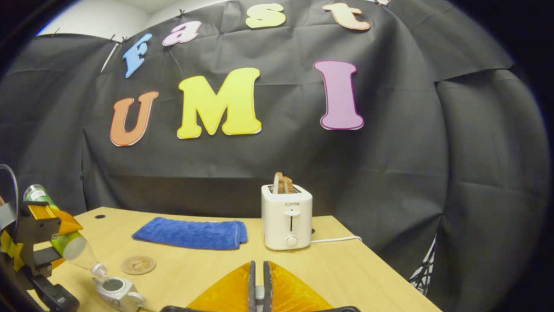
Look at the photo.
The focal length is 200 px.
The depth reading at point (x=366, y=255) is 40 cm.
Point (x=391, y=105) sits 60 cm from the camera.
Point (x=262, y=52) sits 70 cm from the camera.
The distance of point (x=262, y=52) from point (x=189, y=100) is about 36 cm.
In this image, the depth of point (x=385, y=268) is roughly 33 cm.
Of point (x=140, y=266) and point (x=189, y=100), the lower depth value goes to point (x=140, y=266).
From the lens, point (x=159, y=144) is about 73 cm away.
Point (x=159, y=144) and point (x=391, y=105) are 91 cm apart.
